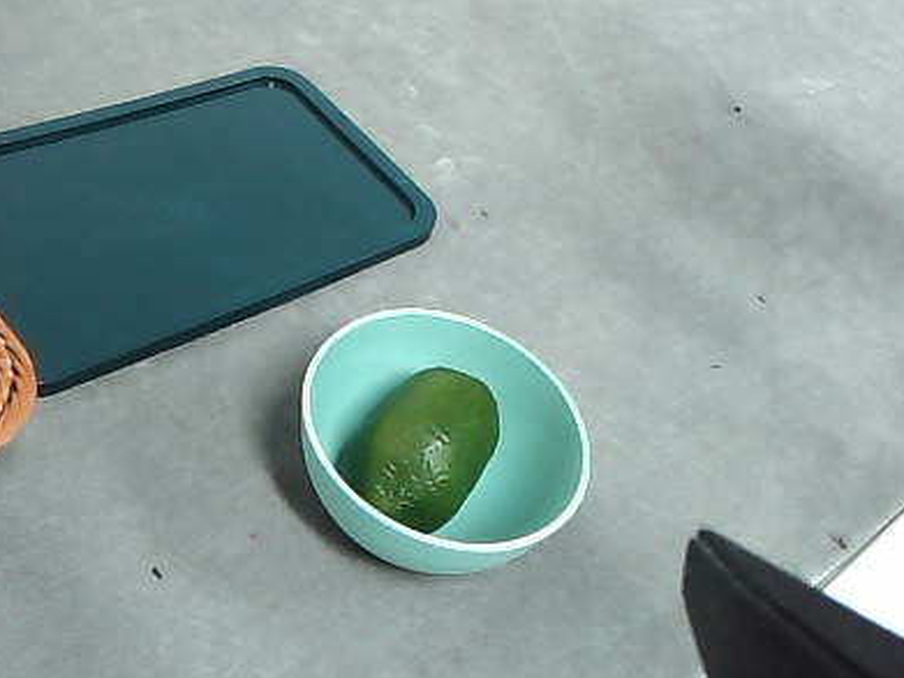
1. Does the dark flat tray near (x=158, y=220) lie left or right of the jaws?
left
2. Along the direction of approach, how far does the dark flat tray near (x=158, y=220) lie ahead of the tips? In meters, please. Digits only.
0.424
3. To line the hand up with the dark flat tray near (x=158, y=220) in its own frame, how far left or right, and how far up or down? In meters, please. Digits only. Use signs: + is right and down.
-0.076, 0.075
